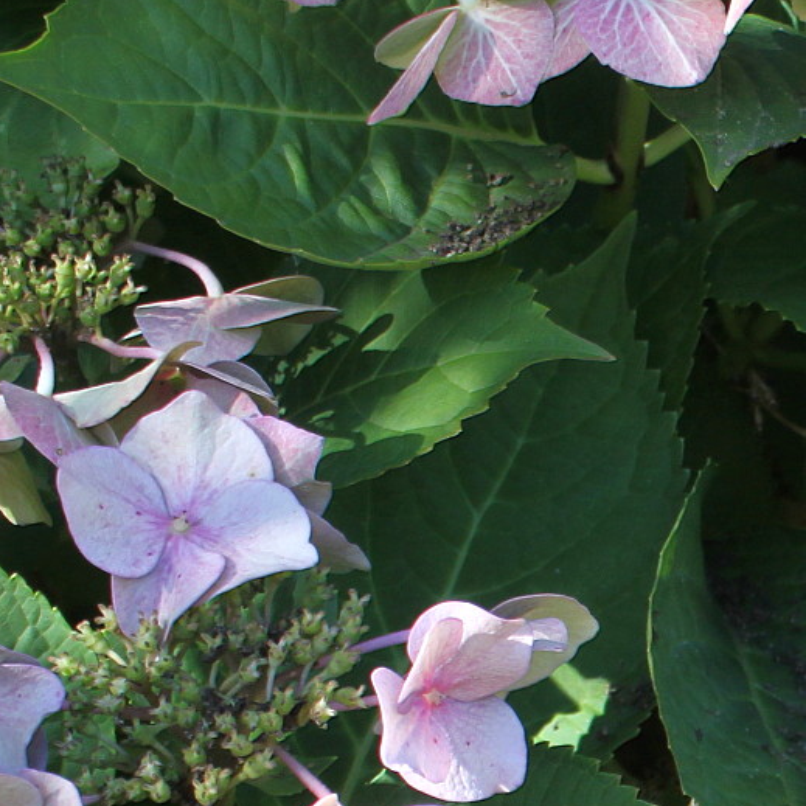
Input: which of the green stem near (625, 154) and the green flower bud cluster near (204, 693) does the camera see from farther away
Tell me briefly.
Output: That would be the green stem.
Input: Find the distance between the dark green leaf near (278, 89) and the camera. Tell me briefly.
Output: I'd say 14.9 inches.
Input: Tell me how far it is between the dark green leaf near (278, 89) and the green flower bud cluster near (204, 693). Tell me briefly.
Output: It's about 4.3 inches.
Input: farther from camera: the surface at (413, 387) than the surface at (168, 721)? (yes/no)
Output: Yes.
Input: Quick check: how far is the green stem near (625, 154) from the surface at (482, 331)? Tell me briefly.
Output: That's roughly 2.8 inches.
